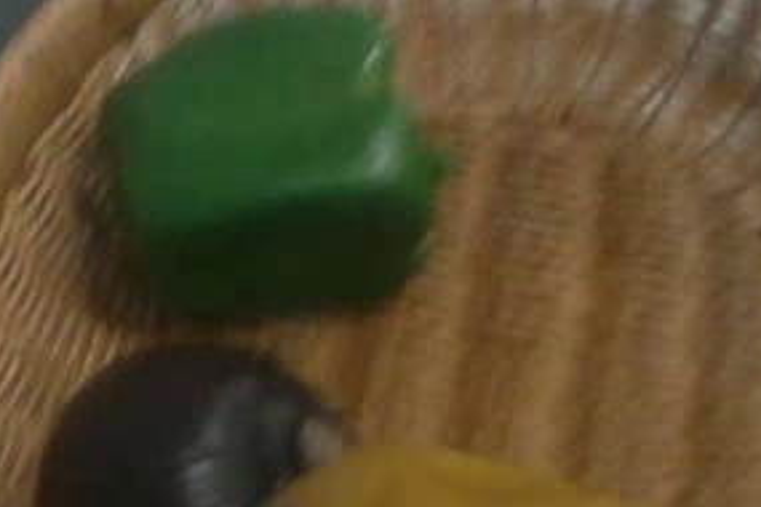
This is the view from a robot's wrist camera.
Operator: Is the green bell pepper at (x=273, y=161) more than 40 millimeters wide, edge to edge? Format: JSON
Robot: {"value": true}
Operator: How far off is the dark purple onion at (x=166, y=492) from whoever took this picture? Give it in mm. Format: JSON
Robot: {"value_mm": 347}
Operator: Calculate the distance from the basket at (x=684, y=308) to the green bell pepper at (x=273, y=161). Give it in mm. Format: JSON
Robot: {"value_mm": 112}
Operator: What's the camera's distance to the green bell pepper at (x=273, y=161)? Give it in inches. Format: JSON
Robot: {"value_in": 15.5}
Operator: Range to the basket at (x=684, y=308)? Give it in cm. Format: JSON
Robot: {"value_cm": 41.2}
